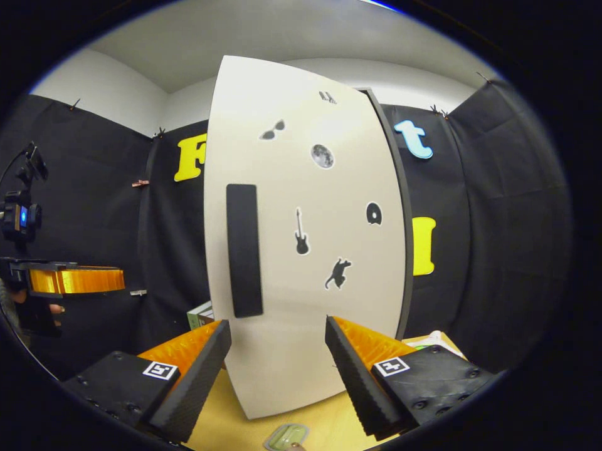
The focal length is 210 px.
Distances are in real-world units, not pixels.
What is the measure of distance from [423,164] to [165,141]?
61.00 inches

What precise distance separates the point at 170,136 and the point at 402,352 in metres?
1.492

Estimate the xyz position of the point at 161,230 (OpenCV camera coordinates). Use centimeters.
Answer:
(-78.4, 3.1, 93.5)

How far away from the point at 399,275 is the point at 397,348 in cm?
30.1

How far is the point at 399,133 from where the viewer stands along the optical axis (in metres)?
0.885

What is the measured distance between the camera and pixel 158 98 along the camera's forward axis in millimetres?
1243

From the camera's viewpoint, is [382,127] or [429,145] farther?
[429,145]

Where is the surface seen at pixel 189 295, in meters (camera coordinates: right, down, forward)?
(-0.605, 0.447, 0.921)

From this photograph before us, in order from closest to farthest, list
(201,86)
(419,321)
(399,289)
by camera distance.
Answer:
(399,289) → (419,321) → (201,86)

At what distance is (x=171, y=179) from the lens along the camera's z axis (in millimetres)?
959

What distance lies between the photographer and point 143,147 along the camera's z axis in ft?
3.093

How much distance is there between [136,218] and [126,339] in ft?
2.809

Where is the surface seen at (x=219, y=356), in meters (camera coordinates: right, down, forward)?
(-0.051, 0.101, 0.100)

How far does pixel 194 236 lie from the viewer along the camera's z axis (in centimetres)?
93.7

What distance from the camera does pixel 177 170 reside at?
3.154 ft

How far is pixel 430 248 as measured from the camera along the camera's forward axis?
84.2 centimetres

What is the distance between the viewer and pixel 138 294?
814mm

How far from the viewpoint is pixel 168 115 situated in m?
1.149

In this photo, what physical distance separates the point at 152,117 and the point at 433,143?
2.212 meters

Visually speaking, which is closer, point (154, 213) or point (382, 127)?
point (382, 127)

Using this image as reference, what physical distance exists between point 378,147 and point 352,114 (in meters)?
0.090

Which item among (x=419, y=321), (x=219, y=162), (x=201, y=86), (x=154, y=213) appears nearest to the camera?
(x=219, y=162)

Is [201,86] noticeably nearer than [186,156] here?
No
